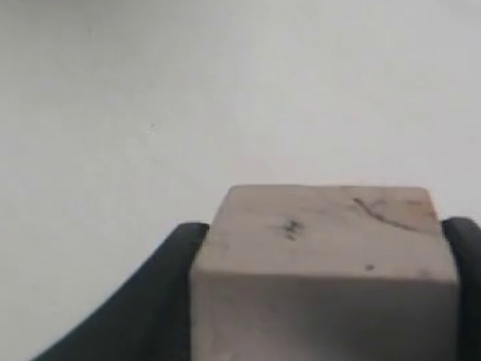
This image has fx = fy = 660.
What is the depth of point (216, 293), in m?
0.103
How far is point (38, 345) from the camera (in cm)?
20.7
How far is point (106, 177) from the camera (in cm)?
19.8
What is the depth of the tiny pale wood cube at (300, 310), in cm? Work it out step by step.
Actual size ~ 4.0 cm
Opposite edges: (192, 310), (456, 310)
Size in the image = 456 - 192 = 264 px
Depth = focal length * actual size / size in the image = 660 * 4.0 / 264 = 10.0 cm
